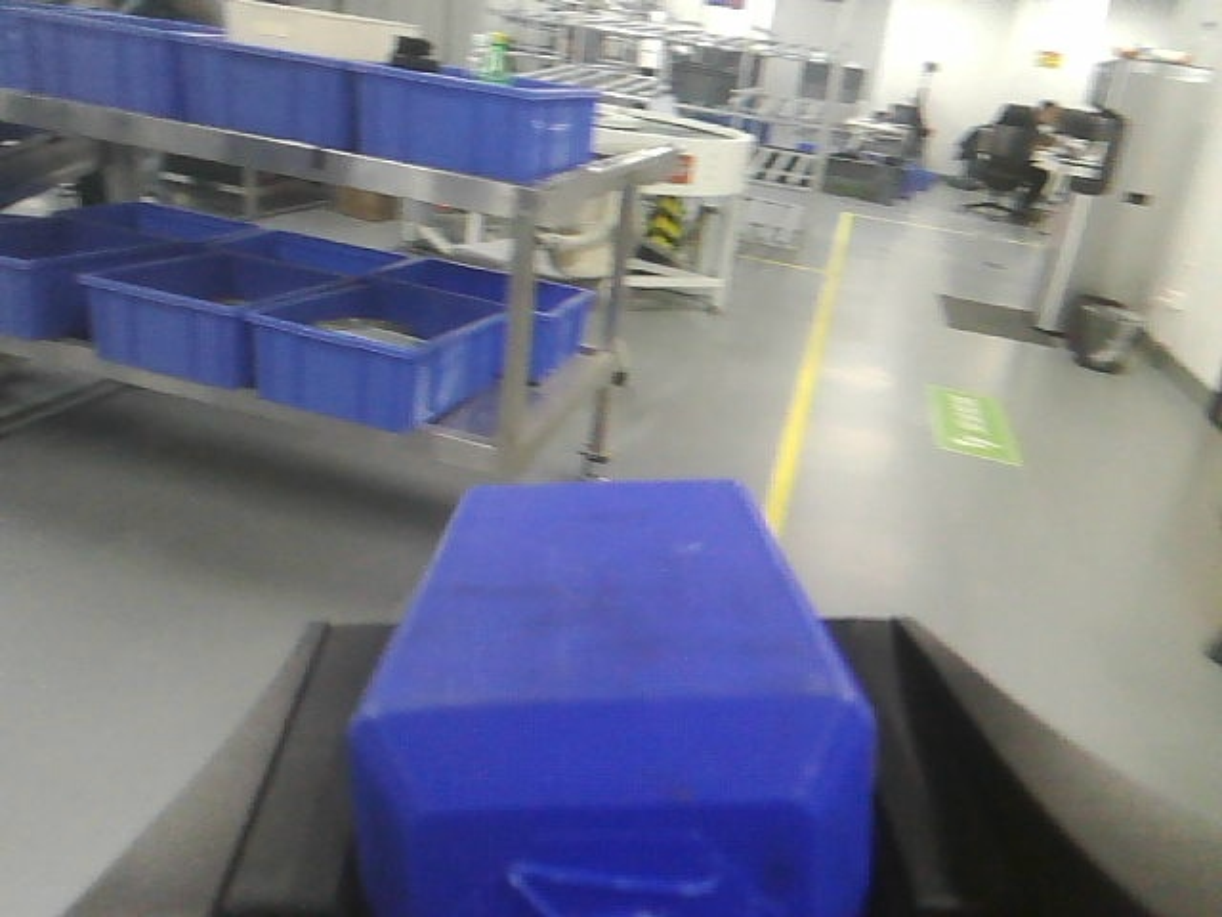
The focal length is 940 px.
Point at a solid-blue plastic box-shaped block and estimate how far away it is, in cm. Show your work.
Position in the image: (613, 717)
Edge pixels: (363, 699), (865, 699)
Size in the image = 865 - 363 = 502 px
Real size ~ 4.0 cm
Distance = focal length * real size / size in the image = 940 * 4.0 / 502 = 7.5 cm
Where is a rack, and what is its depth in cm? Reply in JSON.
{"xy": [493, 434], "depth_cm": 180.9}
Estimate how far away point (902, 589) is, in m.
2.077
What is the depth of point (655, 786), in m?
0.070
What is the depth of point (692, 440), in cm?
271.8
